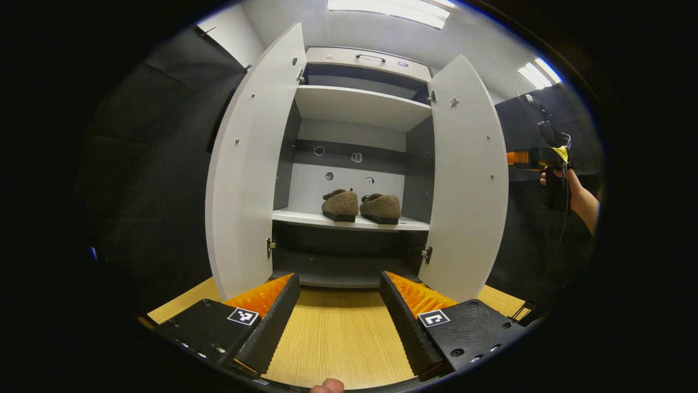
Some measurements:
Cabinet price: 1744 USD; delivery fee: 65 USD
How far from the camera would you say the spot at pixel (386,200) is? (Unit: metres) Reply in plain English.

I'd say 0.414 m.

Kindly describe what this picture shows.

A wide-angle view shows a gripper with black and orange jaws facing an open white cabinet that holds brown footwear on a shelf, while a person's hand holds another device at the right.

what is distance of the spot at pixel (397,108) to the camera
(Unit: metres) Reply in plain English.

Estimated at 0.503 m.

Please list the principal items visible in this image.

The image shows an open cabinet, a pair of brown shoes, black and orange gripper jaws, a wooden surface, ceiling lights and part of a person's hand.

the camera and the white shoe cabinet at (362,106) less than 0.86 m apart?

yes

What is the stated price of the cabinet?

1744 USD

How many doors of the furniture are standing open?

Two doors are standing open.

